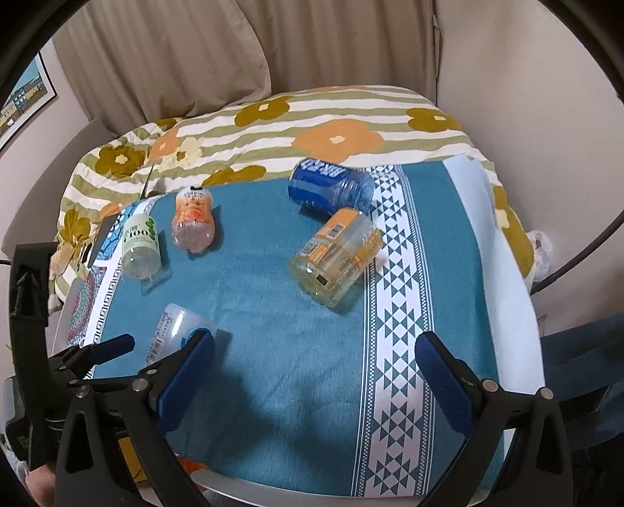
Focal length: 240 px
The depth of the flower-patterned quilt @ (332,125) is twenty-nine inches.
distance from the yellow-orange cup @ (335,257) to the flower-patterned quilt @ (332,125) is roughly twenty-nine inches
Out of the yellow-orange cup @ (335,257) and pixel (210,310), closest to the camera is the yellow-orange cup @ (335,257).
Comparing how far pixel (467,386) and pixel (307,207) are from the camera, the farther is pixel (307,207).
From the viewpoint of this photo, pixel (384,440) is six inches away.
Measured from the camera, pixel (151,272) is eleven inches away.
